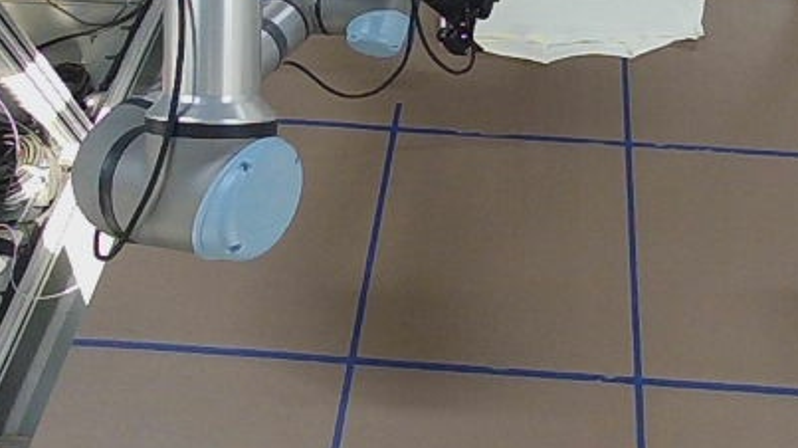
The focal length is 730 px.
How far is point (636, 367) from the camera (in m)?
1.012
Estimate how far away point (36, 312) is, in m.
1.895
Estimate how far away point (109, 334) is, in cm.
103.9
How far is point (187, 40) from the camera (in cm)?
63.4
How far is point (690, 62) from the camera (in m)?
1.339
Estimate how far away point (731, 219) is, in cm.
115.0
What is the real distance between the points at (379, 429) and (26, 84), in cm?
143.0
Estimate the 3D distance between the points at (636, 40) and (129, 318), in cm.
95.5
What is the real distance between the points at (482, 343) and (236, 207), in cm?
50.4
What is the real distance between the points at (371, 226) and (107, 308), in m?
0.392
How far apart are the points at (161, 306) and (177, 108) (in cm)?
53.8
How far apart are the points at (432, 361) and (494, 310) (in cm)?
11.4
